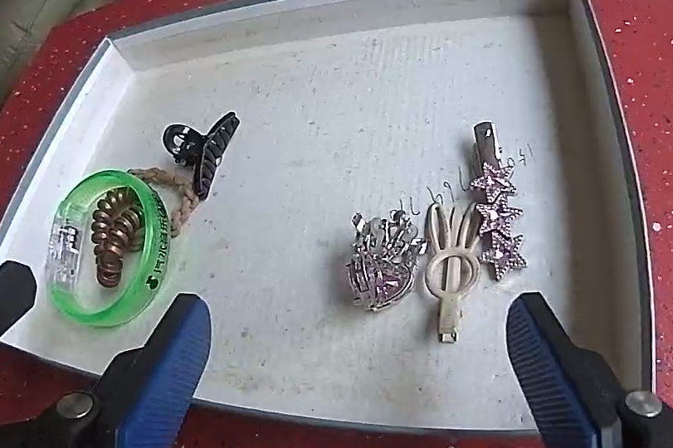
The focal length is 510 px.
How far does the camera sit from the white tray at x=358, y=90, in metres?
The distance from the camera to the white tray at x=358, y=90 is 0.246m.
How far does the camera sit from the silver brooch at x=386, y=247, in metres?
The distance from the camera to the silver brooch at x=386, y=247 is 0.181m.
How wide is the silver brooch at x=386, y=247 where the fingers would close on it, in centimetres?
The physical width of the silver brooch at x=386, y=247 comes out to 2.3cm.
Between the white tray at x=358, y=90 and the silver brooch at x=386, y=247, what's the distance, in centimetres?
Taking depth into account, the white tray at x=358, y=90 and the silver brooch at x=386, y=247 are 9.4cm apart.
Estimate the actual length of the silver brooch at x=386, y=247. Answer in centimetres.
The true length of the silver brooch at x=386, y=247, not its pixel size, is 3.6cm.
